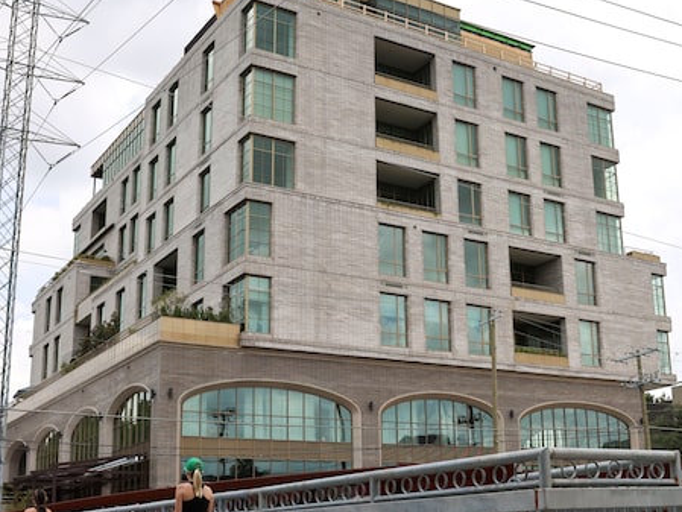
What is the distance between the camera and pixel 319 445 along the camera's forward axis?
42.7 metres

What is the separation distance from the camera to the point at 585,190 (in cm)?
5529

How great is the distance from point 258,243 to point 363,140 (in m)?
8.49

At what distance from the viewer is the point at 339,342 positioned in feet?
145

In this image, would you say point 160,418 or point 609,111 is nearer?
point 160,418

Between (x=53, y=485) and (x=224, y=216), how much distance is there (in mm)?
15525

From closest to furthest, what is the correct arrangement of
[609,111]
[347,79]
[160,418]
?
[160,418], [347,79], [609,111]

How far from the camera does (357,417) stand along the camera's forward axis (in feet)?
143

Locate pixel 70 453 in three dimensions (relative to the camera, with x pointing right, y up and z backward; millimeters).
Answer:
(-14915, -10930, -51866)

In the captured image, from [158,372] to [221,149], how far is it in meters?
12.2

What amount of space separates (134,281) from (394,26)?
2097cm

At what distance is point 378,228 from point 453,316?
19.7ft

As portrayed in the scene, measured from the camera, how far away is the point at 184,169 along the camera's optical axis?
50.9 metres

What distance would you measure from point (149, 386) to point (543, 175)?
26.1 m

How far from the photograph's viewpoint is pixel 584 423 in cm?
5091

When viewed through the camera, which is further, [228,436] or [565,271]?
[565,271]

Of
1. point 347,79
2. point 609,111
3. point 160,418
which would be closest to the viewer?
point 160,418

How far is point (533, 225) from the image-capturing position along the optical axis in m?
52.4

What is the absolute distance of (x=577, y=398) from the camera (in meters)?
50.7

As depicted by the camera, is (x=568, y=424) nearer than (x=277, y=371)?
No

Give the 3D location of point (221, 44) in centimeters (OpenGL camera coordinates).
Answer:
(-613, 1084, -4890)

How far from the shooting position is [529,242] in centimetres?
5187

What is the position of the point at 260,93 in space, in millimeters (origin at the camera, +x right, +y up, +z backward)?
(-3852, 7831, -45662)
